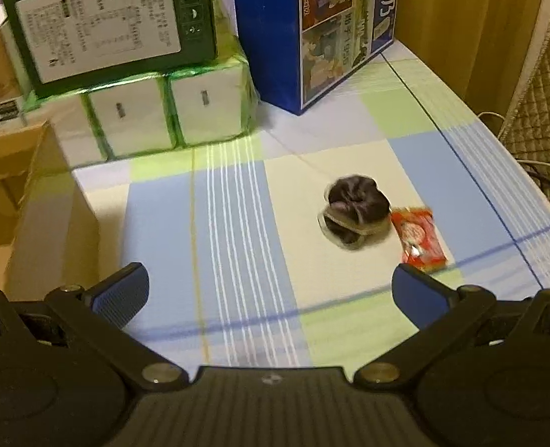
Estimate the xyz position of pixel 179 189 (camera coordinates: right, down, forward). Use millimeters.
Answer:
(-100, -34, 380)

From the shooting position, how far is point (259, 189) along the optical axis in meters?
0.377

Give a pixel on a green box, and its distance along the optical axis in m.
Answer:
(112, 14), 0.282 m

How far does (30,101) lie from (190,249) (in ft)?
0.802

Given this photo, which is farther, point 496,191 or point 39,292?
point 496,191

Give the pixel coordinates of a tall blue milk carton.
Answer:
(331,9)

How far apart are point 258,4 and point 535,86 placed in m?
0.718

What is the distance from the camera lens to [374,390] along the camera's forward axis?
6.1 cm

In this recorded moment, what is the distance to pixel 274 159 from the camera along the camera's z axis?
404mm

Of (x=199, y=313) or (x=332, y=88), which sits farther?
(x=332, y=88)

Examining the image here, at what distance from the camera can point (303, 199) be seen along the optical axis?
36.8 cm

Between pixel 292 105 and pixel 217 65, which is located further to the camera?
pixel 292 105

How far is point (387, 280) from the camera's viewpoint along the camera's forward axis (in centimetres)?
31.0

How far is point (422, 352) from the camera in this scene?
0.227 feet

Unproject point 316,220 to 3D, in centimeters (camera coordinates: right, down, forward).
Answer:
(3.9, -0.3, 35.2)

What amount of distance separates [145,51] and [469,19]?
2.229ft

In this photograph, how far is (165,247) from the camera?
1.101ft

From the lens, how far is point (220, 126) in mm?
406

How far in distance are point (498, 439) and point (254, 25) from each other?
0.438 m

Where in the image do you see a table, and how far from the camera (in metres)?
[431, 159], 0.398 metres
